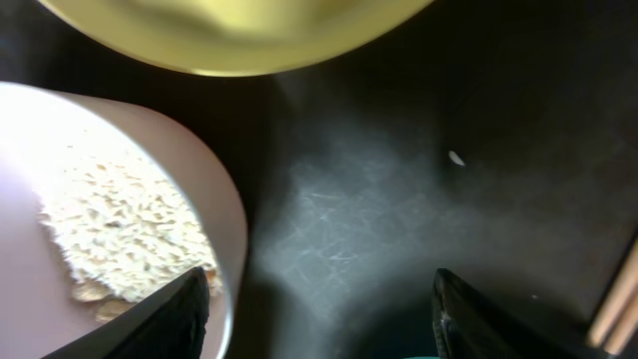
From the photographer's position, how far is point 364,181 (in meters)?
0.126

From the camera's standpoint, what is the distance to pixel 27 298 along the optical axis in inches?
5.29

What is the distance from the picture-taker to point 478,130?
0.113 meters

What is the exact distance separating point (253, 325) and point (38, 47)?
151 millimetres

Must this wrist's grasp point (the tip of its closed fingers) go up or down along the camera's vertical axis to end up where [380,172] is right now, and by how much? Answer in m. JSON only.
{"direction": "up", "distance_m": 0.037}

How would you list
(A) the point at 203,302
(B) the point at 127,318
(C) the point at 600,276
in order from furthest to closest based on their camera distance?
(C) the point at 600,276
(A) the point at 203,302
(B) the point at 127,318

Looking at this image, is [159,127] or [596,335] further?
[596,335]

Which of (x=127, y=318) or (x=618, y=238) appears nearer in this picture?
(x=127, y=318)

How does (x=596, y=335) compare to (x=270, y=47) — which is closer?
(x=270, y=47)

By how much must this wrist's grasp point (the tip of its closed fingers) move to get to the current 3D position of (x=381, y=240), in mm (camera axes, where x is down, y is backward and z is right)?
(-9, -38, 27)

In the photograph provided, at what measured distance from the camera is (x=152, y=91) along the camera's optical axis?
126 millimetres

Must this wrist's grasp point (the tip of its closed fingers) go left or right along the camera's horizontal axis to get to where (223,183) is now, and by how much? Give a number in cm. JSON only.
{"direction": "left", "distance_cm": 3.3}

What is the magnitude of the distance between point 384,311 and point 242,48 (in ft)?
0.402

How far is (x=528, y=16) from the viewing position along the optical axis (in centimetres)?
10.0

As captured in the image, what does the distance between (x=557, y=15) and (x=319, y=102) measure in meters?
0.079

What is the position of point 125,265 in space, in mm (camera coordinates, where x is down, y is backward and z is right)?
(37, -135, -80)

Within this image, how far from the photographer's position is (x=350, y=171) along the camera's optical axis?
0.411ft

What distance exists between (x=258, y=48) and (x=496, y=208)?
0.341 feet

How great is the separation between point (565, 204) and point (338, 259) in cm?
8.8

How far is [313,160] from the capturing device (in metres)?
0.126

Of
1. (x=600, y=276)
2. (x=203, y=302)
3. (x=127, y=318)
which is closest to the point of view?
(x=127, y=318)

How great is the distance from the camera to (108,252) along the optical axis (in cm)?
13.5

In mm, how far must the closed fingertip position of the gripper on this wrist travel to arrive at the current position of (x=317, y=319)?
65

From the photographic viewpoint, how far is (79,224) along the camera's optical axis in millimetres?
137

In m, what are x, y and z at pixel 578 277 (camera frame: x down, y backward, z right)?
(0.039, -0.124, 0.102)

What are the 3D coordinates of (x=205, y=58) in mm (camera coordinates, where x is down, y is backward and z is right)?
(-39, -106, -36)

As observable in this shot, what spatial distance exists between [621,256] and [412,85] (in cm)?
10.1
